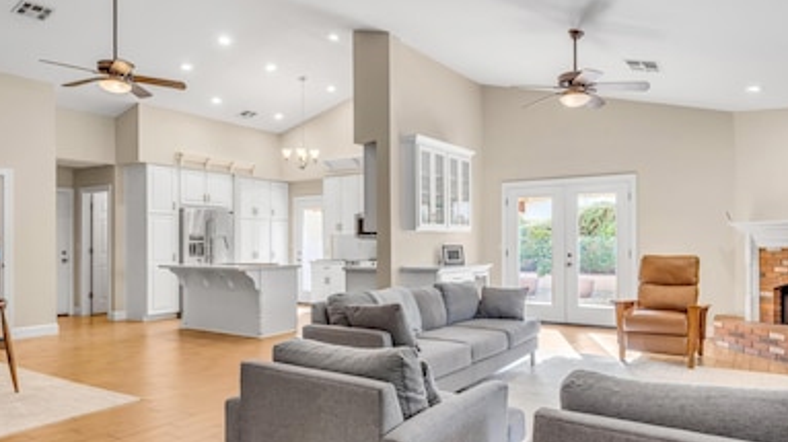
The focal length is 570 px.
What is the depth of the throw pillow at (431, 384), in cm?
215.2
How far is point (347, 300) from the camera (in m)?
3.944
